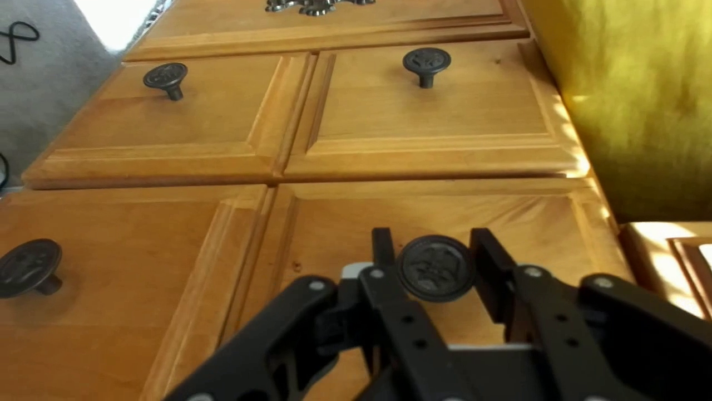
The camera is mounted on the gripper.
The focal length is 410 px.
The range from the camera to the dark round knob seen at (435, 269) is 16.4 centimetres.
Looking at the spot at pixel (484, 338) and the spot at pixel (466, 366), the one further back is the spot at pixel (484, 338).
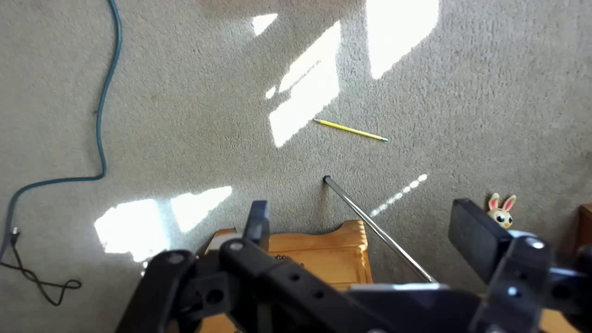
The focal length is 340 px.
The range from the camera to the pencil seen at (349, 129) is 74.9 centimetres.
Looking at the spot at pixel (144, 243) and the spot at pixel (200, 36), the one further back is the spot at pixel (144, 243).
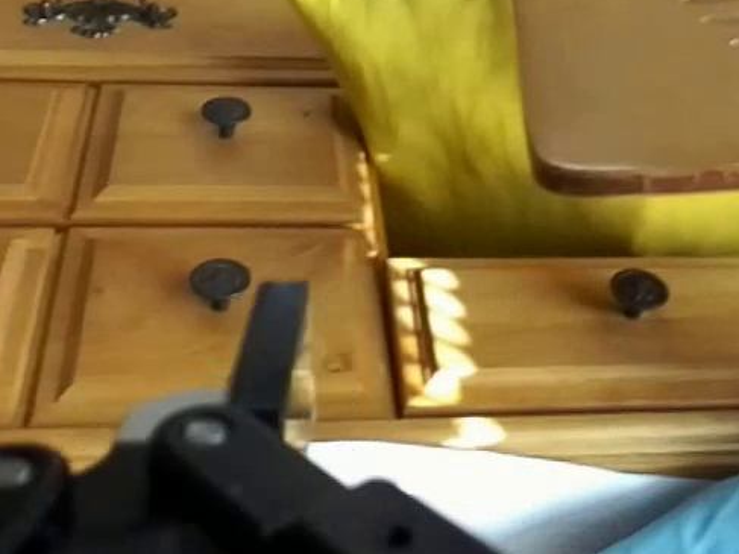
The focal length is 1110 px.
The range from the camera to the spot at pixel (656, 204) is 67.1 centimetres.
Looking at the spot at pixel (66, 381) and the yellow cushion seen at (439, 81), the one further back is the yellow cushion seen at (439, 81).
